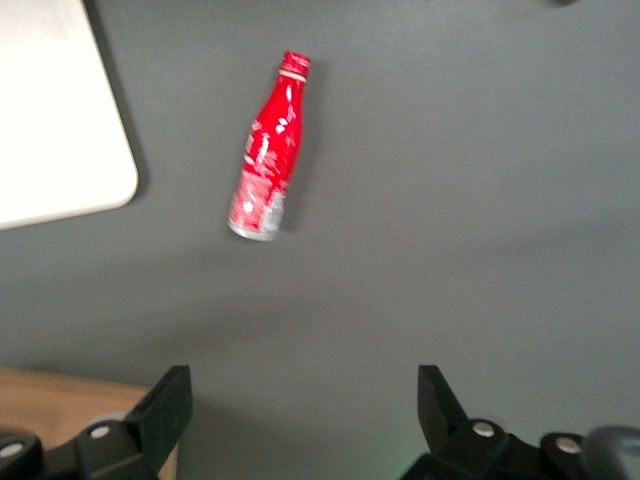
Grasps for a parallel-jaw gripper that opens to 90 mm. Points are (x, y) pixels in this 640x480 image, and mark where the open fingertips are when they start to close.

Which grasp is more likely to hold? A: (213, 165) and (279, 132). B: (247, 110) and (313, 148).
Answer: B

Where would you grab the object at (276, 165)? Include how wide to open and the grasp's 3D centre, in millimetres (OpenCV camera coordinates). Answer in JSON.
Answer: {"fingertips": [[241, 138], [307, 158]], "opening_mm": 71, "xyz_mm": [-52, -97, 404]}

